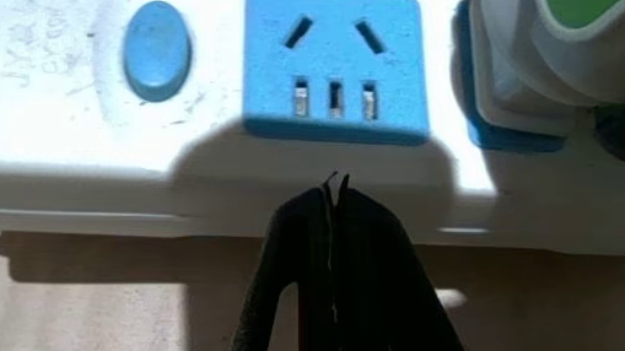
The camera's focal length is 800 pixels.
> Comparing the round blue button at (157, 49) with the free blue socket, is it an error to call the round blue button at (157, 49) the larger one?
yes
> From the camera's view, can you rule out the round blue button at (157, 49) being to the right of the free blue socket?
yes
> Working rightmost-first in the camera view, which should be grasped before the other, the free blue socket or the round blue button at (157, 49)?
the free blue socket
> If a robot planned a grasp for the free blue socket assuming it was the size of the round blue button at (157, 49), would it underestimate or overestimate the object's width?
underestimate
